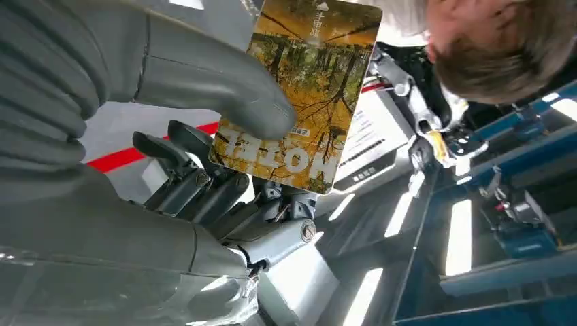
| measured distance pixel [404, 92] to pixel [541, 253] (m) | 1.3 |
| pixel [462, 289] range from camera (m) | 2.2 |
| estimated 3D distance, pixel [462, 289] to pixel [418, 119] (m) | 1.4 |
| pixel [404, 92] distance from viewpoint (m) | 1.7 |
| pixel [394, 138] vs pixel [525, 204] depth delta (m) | 4.5 |
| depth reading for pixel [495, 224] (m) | 2.0 |
